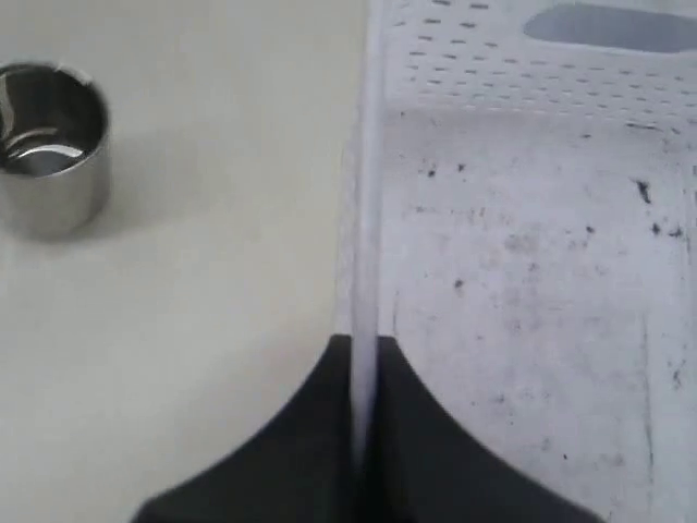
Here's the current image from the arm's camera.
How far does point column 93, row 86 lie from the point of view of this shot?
0.287 metres
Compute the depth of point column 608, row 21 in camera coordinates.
0.190 metres
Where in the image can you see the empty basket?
column 522, row 271
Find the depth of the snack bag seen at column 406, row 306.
not visible
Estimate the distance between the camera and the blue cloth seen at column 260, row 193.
no blue cloth in view
